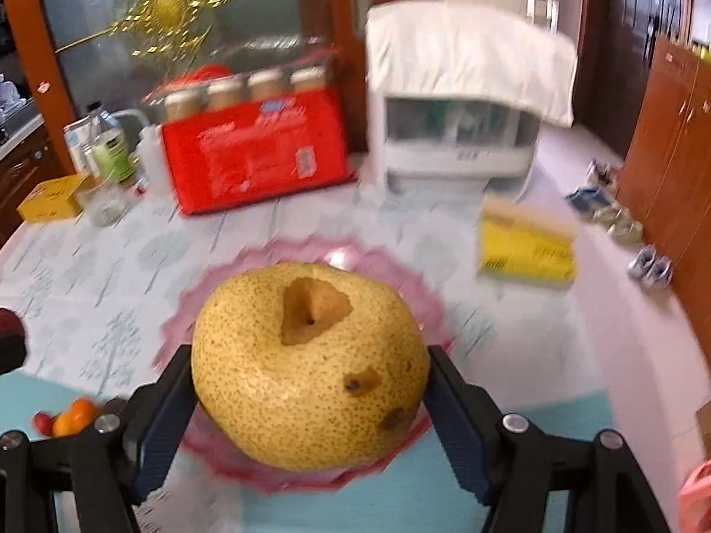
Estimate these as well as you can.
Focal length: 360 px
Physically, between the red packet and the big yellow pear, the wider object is the red packet.
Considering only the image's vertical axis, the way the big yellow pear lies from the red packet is down.
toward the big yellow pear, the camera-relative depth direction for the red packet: closer
